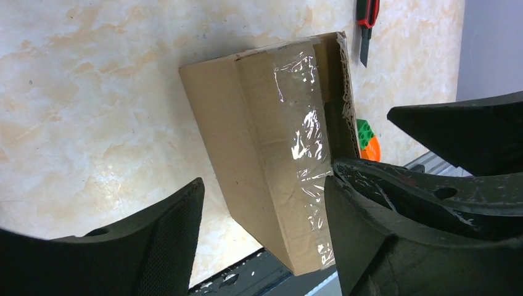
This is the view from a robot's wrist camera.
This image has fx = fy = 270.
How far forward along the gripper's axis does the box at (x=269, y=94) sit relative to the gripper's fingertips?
I'd say 1.9 in.
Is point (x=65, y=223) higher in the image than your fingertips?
No.
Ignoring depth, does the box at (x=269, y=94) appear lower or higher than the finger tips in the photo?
In the photo, the box at (x=269, y=94) appears higher than the finger tips.
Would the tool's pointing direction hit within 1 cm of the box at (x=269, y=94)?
no
